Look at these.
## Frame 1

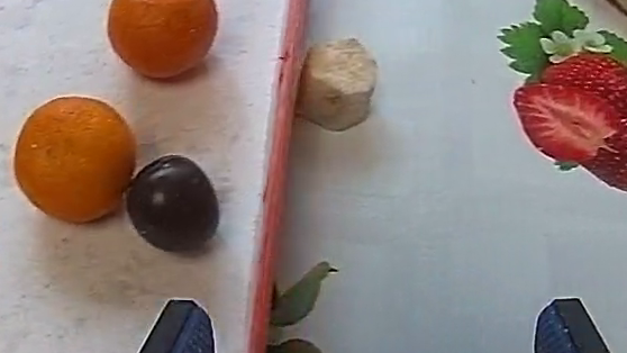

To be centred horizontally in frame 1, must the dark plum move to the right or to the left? right
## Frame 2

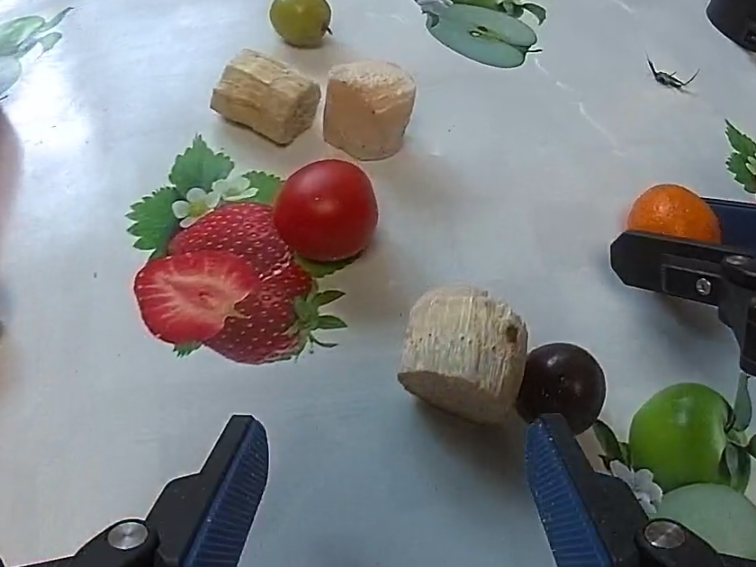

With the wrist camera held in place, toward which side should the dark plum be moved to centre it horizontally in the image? left
